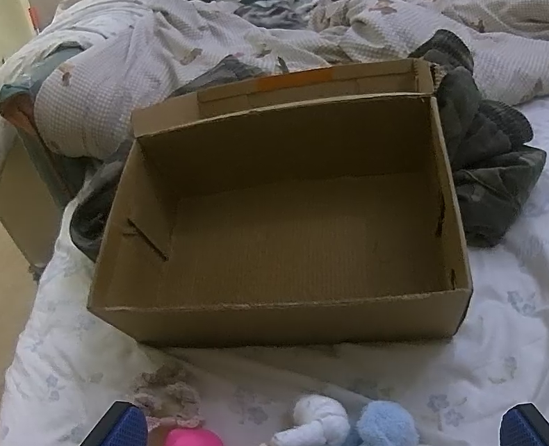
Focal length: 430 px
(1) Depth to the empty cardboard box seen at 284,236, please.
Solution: 417 millimeters
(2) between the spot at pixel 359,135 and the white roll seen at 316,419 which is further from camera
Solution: the spot at pixel 359,135
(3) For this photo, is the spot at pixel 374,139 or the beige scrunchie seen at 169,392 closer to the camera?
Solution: the beige scrunchie seen at 169,392
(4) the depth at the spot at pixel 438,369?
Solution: 294 millimeters
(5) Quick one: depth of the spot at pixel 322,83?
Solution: 525 millimeters
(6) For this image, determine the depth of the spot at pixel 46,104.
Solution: 614 millimeters
